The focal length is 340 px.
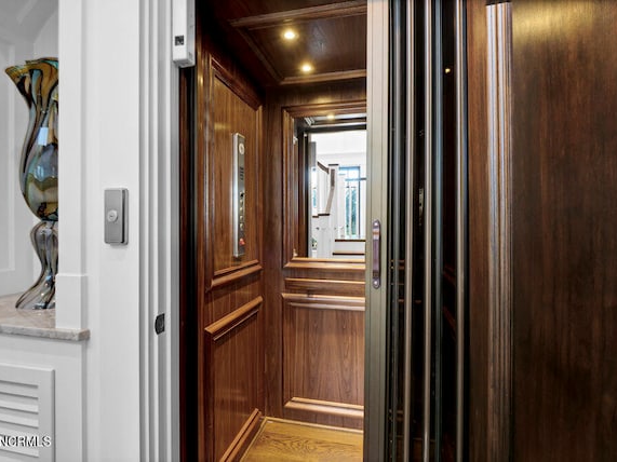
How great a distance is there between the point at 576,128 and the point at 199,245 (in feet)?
3.51

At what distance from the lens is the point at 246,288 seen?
1.95m

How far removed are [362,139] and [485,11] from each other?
153 centimetres

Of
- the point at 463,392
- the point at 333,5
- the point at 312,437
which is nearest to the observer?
the point at 463,392

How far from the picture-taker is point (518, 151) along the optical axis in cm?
55

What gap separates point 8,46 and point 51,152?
2.36 ft

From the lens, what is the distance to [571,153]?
0.37 metres

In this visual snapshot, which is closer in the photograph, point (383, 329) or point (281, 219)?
point (383, 329)

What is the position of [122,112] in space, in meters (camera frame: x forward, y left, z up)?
(0.88, 0.50, 0.32)

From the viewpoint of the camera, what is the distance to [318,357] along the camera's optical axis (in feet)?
7.11

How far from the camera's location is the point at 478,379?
0.77 meters

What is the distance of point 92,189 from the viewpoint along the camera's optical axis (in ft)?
3.01

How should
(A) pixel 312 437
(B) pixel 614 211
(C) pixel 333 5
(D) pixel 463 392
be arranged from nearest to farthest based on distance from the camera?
1. (B) pixel 614 211
2. (D) pixel 463 392
3. (C) pixel 333 5
4. (A) pixel 312 437

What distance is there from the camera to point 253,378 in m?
2.04

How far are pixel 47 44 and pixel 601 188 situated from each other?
6.67ft

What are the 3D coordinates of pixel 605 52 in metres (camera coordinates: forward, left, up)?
(0.31, -0.27, 0.16)

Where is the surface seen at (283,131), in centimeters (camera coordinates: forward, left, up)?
(218, 16, 65)

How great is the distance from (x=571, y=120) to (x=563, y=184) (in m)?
0.07

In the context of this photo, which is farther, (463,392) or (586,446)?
(463,392)

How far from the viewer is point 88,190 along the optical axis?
92 cm

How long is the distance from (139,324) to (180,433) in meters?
0.48

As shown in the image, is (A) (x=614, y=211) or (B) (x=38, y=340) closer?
(A) (x=614, y=211)

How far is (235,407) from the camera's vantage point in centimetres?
176
